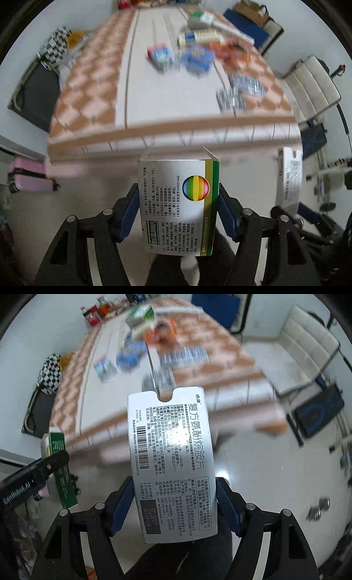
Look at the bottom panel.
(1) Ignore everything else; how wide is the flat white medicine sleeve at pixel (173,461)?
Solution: Roughly 64 millimeters.
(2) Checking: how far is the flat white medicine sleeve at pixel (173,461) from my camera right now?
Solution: Roughly 102 millimeters.
